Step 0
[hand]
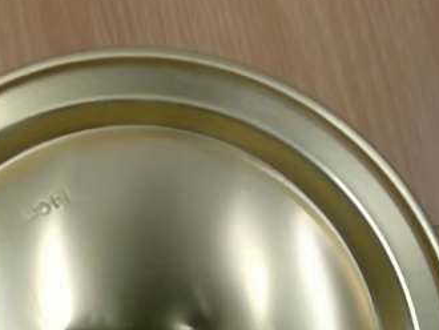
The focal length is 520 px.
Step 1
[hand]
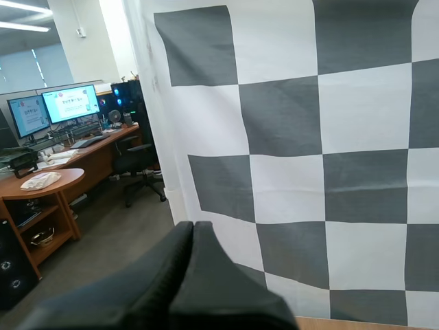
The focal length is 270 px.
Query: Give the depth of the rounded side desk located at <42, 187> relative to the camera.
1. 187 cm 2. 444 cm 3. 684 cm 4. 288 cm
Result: 1
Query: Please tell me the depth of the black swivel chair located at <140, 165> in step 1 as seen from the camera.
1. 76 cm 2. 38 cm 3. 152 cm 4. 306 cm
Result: 4
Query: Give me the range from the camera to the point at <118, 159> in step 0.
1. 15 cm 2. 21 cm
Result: 1
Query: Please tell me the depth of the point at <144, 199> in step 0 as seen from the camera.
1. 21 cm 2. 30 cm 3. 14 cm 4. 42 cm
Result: 3
